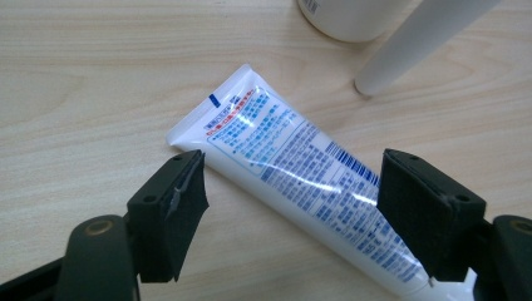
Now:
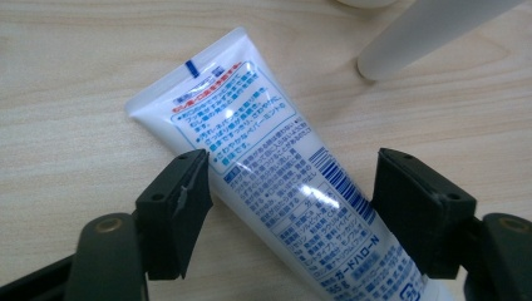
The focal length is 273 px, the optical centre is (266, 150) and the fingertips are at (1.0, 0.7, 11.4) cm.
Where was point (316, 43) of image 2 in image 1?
[321, 70]
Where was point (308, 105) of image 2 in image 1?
[319, 118]
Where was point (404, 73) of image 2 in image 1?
[393, 89]
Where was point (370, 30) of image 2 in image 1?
[362, 59]
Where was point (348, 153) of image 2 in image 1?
[356, 154]
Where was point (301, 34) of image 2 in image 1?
[308, 64]
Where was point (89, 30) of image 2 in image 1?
[145, 68]
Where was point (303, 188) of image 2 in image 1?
[327, 173]
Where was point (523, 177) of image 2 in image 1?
[505, 168]
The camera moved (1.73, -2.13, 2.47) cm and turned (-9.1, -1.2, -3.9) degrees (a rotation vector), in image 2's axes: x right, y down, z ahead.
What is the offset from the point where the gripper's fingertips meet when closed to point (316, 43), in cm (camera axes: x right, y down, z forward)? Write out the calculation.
In image 1: (321, 70)
Lens distortion: small
With the camera's turn undone = (321, 70) rotated by (9.1, 1.2, 3.9) degrees = (338, 24)
Parallax in x = 338 - 316 = 22 px
Pixels from centre = 338 - 266 = 72 px
Depth = (focal length · move right - pixels from centre · move ahead) / parallax = (273 · 1.73 - 72 · 2.47) / 22 = (472.29 - 177.84) / 22 = 294.45 / 22 = 13.4 cm
Right of the camera = (x - centre x) · depth / focal length = (316 - 266) · 13.4 / 273 = 2.5 cm
Down from the camera = (y - centre y) · depth / focal length = (43 - 150) · 13.4 / 273 = -5.3 cm
From the fingertips = (right, down, depth) - fingertips = (2.5, -5.3, 13.4) - (1.0, 0.7, 11.4) = (1.5, -6.0, 2.0) cm
Between the fingers? no
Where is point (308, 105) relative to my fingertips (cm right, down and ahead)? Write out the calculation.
In image 1: (319, 118)
Lens distortion: small
With the camera's turn undone = (319, 118) rotated by (9.1, 1.2, 3.9) degrees = (330, 77)
Parallax in y = 77 - 105 = -28 px
Pixels from centre = 77 - 150 = -73 px
Depth = (focal length · move down - pixels from centre · move ahead) / parallax = (273 · (-2.13) - (-73) · 2.47) / (-28) = (-581.49 - (-180.31)) / (-28) = -401.18 / (-28) = 14.3 cm
Right of the camera = (x - centre x) · depth / focal length = (308 - 266) · 14.3 / 273 = 2.2 cm
Down from the camera = (y - centre y) · depth / focal length = (105 - 150) · 14.3 / 273 = -2.4 cm
From the fingertips = (right, down, depth) - fingertips = (2.2, -2.4, 14.3) - (1.0, 0.7, 11.4) = (1.2, -3.1, 2.9) cm
Between the fingers? no
